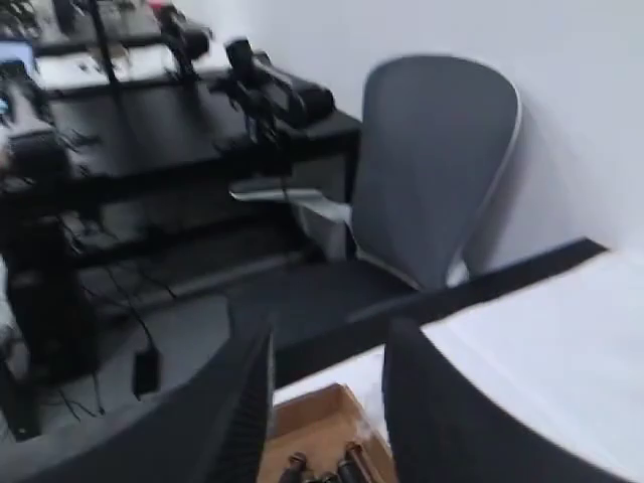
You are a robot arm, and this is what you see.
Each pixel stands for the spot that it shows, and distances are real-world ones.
Can you estimate how far the spot at pixel x=201, y=198 is from the spot at pixel x=568, y=48? Roughly is fine.
7 ft

Where along the depth axis is the cardboard box at x=319, y=427, counting from the camera? Roughly is fine.
2 ft

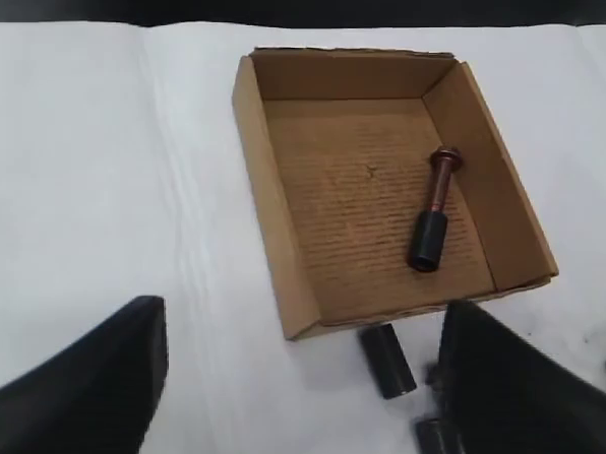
Where along the depth axis is the spot at pixel x=240, y=169, counting from the camera? Roughly is fine.
1 ft

